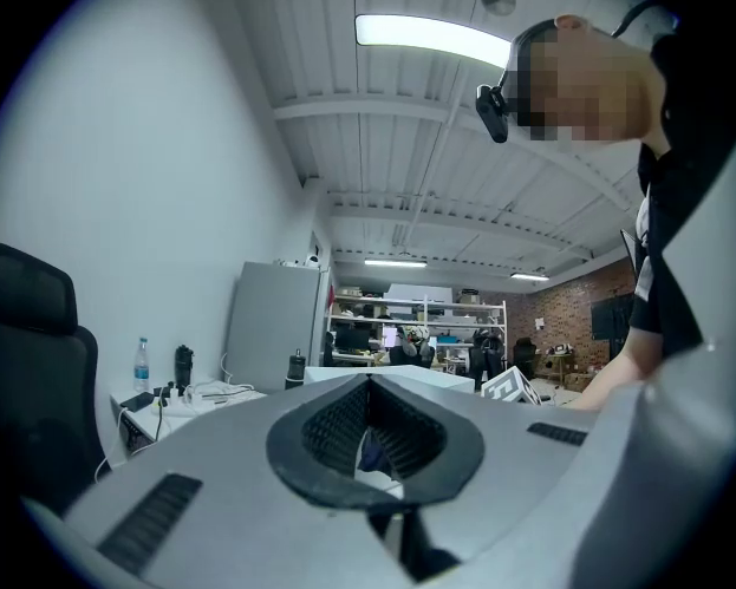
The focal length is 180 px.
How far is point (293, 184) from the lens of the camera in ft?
5.35

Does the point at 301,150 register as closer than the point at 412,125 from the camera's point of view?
No

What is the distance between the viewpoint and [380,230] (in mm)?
3058

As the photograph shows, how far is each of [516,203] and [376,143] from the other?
79.94 inches

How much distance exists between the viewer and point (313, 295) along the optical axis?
1.01 meters

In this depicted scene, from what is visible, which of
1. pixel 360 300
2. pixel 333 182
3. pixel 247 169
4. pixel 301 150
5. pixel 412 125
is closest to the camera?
pixel 247 169

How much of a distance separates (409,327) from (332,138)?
209.9 cm

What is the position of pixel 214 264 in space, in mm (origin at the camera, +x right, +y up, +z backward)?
(-876, 163, -825)

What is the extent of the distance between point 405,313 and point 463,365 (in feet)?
5.75

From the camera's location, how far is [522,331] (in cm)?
404.5

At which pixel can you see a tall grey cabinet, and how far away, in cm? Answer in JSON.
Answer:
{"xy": [277, 329], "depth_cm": 93.3}

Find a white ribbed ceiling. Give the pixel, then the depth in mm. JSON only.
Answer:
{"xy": [342, 146], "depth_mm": 1513}

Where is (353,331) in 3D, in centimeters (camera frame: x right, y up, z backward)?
(-26.1, -67.9, -326.3)

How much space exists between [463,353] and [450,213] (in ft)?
8.62

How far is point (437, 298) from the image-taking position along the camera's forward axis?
423.1cm

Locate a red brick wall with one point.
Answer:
[572, 319]

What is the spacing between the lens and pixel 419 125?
3.976ft

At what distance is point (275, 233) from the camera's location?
1464 millimetres

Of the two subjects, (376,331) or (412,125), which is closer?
(412,125)

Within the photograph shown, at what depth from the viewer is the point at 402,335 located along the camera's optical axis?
1.83 meters

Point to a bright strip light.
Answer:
[430,38]
